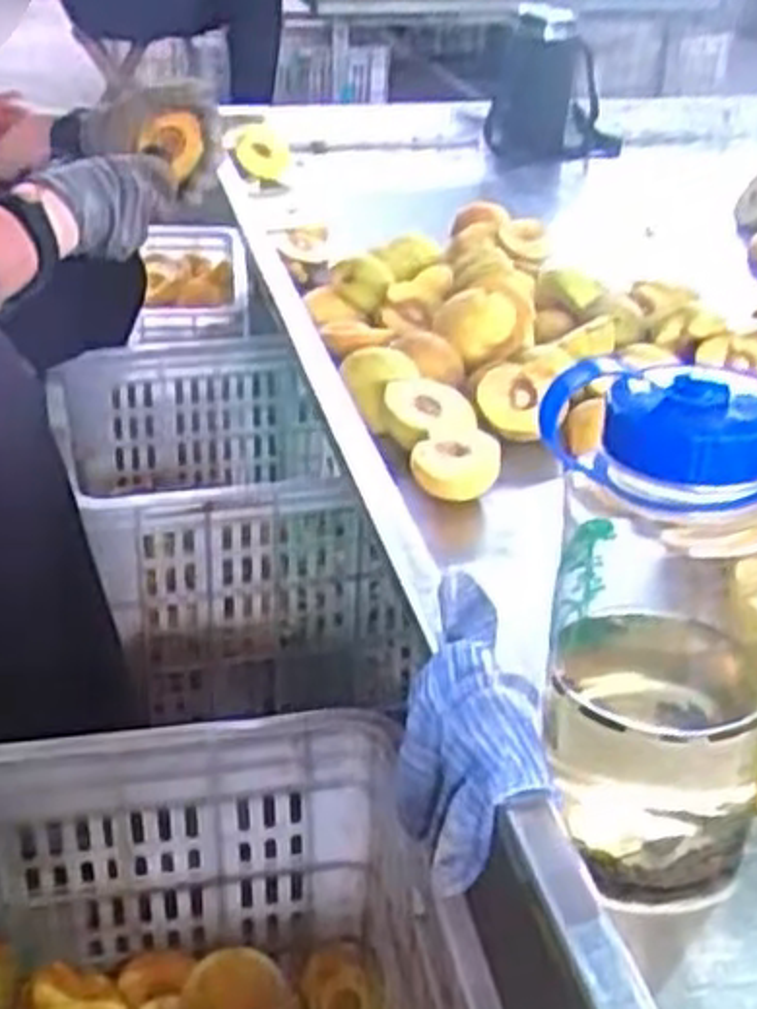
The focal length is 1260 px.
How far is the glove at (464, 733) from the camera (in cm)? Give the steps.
Endpoints: (441, 579), (488, 857)
Real size ≈ 12.7 cm
Size in pixels = √((488 − 441)² + (857 − 579)²) = 282 px
Depth = focal length × real size / size in pixels = 1260 × 12.7 / 282 = 56.7 cm
